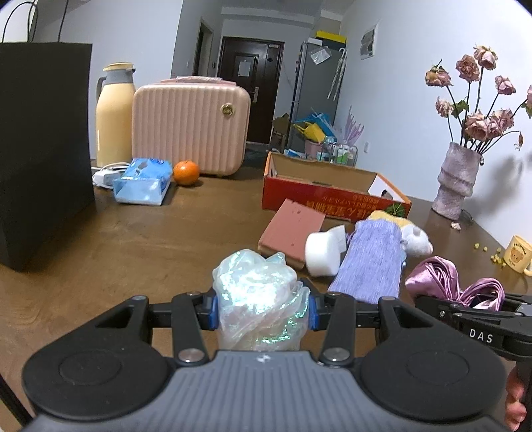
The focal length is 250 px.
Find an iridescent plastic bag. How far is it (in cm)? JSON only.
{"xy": [263, 300], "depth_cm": 10.9}
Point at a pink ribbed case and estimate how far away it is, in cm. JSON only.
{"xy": [180, 120], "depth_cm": 54.9}
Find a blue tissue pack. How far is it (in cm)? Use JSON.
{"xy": [145, 183], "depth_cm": 43.2}
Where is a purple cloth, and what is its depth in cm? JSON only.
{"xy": [435, 278], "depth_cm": 18.8}
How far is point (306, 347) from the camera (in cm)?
23.2
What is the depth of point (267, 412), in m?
0.04
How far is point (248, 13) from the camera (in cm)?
331.4
